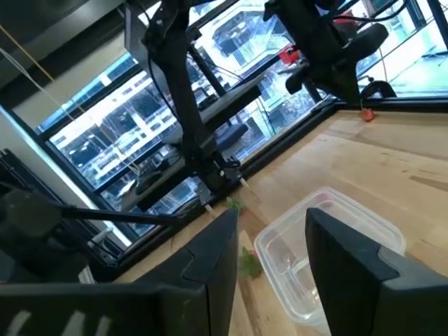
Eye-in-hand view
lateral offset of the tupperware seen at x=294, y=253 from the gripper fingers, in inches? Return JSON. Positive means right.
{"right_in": 2.1}
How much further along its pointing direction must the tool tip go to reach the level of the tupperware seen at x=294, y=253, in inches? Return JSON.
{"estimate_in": 10.1}
